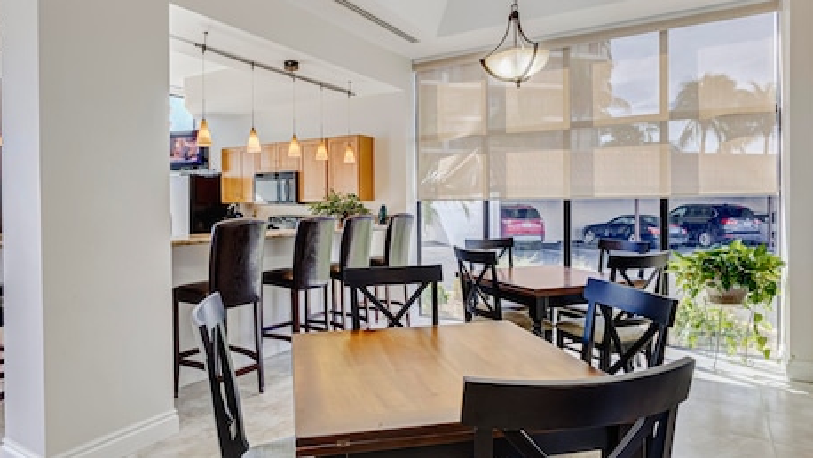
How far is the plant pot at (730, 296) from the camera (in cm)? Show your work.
Edge pixels: (708, 296), (746, 295)
Real size: about 27.0 cm
Size in the image = sqrt((746 - 708)^2 + (296 - 295)^2) = 38 px
Focal length: about 520 px
Distance = focal length * real size / size in the image = 520 * 27.0 / 38 = 369.5 cm
